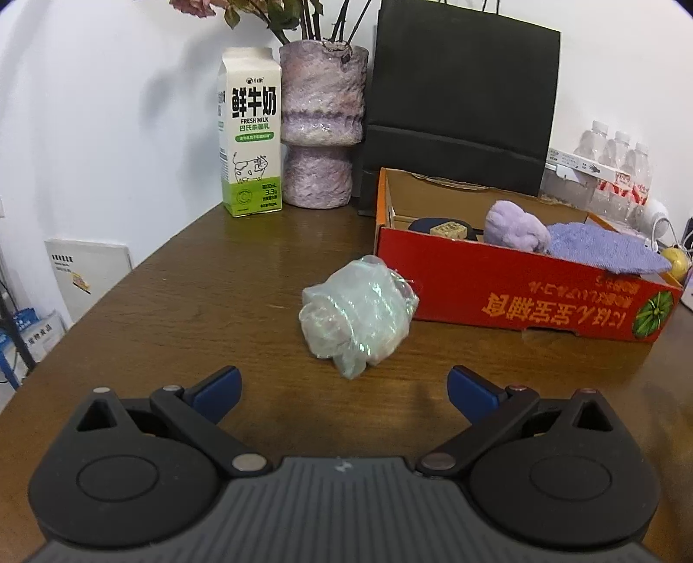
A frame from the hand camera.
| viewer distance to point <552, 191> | 39.5 centimeters |
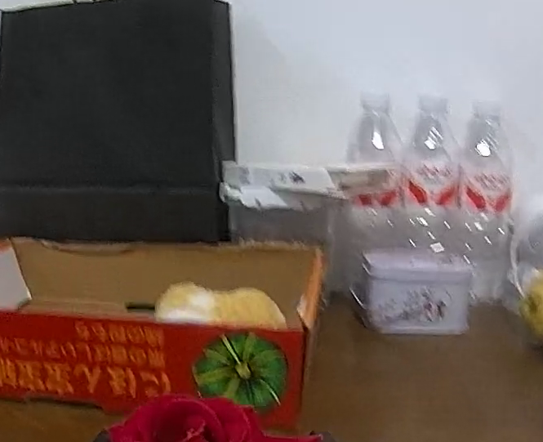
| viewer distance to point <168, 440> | 11.9 centimeters |
